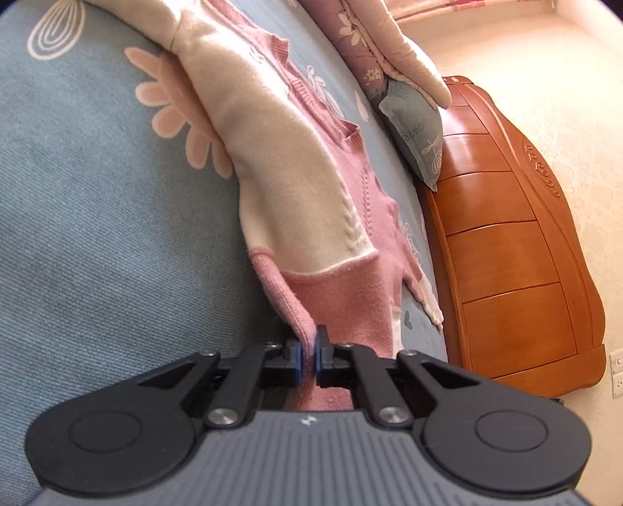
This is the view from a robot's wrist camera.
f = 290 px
Input: please estimate depth for the spot at <424, 152>
Output: ~94.3 centimeters
Input: Estimate the camera's range to the spot at <465, 195>.
Output: ~99.4 centimeters
Input: Distance from the spot at <424, 152> to the spot at <535, 124>?
Output: ~87.9 centimeters
Input: What's the depth of the spot at <115, 215> in this frame?
Output: ~10.7 centimeters
